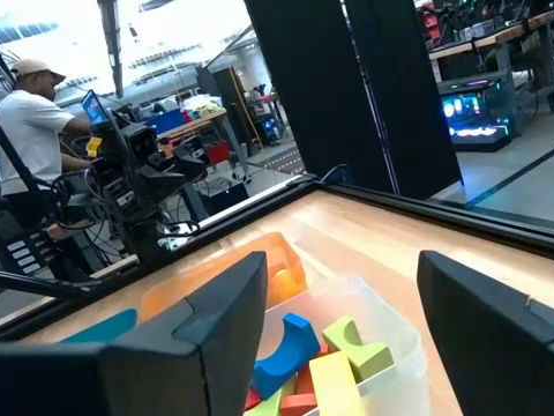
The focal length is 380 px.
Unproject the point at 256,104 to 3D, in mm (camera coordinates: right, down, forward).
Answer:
(-254, -1369, 5030)

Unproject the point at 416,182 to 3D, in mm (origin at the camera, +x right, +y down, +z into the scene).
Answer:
(992, -186, 2597)

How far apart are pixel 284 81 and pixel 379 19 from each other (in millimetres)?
722

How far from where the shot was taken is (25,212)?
2216 millimetres

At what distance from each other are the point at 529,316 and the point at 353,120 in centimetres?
238.7

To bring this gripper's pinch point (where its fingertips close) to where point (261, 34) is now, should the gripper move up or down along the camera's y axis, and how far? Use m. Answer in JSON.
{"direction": "up", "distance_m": 0.968}

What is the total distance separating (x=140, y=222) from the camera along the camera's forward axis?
732 millimetres

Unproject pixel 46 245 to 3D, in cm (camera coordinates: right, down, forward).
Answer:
(-127.3, 20.9, 220.1)

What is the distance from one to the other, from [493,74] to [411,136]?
1337mm

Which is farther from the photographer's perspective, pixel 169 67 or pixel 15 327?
pixel 169 67

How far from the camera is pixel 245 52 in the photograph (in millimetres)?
4980

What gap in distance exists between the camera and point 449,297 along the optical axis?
8.7cm

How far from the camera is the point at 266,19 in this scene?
205.0 cm

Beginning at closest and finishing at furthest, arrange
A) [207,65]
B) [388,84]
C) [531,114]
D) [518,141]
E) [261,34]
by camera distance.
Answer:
[261,34], [388,84], [518,141], [531,114], [207,65]

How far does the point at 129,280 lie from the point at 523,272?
0.679 metres

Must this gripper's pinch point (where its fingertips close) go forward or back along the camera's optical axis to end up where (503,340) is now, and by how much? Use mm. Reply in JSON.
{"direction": "back", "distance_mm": 41}

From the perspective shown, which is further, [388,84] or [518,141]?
[518,141]

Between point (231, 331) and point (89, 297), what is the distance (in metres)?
0.785

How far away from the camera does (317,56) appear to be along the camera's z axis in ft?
7.163

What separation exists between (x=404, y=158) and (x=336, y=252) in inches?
85.74

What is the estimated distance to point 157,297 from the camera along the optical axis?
460 mm

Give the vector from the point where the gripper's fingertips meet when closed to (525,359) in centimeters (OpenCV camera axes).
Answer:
(2.2, 0.7, -4.7)

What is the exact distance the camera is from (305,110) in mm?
2239

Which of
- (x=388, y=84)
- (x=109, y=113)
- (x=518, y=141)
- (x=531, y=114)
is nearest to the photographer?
(x=109, y=113)

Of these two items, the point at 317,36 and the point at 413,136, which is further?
the point at 413,136

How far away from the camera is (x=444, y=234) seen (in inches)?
17.79

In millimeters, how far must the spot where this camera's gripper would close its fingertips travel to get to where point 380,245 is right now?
403
